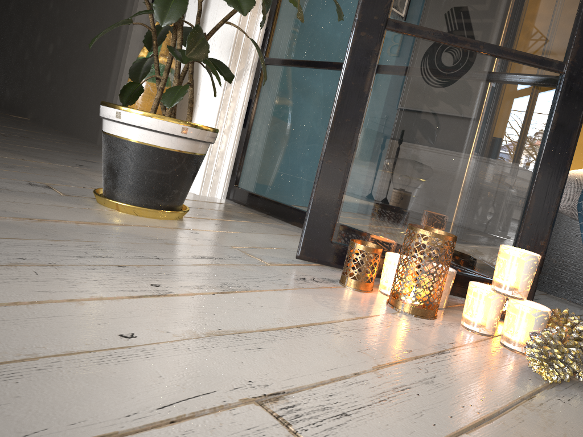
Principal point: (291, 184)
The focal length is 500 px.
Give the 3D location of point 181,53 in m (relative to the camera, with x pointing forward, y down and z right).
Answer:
(1.48, -0.38, -0.32)

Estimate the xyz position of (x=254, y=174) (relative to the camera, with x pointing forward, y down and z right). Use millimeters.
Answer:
(2178, -42, -159)

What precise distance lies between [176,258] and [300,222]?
89 cm

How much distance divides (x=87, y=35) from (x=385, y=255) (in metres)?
3.38

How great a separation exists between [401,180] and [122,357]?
901mm

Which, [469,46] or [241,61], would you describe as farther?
[241,61]

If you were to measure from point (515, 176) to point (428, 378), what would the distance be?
0.75 m

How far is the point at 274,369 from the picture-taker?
668 millimetres

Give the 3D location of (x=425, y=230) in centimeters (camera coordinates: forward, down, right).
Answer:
(108, 10, 29)

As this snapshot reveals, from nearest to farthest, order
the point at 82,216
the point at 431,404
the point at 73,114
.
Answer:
1. the point at 431,404
2. the point at 82,216
3. the point at 73,114

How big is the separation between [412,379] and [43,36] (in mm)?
4686

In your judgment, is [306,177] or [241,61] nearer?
[306,177]

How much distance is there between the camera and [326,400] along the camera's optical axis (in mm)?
621

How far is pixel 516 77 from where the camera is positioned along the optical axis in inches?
51.5

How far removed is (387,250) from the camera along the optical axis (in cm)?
134

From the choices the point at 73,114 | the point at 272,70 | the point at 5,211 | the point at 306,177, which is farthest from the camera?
the point at 73,114

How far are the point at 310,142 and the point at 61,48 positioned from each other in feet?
10.0

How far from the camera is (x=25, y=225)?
108cm

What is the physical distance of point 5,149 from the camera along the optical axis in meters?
2.16

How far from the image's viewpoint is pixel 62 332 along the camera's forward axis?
63cm

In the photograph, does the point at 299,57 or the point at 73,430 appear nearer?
the point at 73,430

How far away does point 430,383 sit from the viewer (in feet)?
2.45

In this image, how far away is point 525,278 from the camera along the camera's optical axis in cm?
101
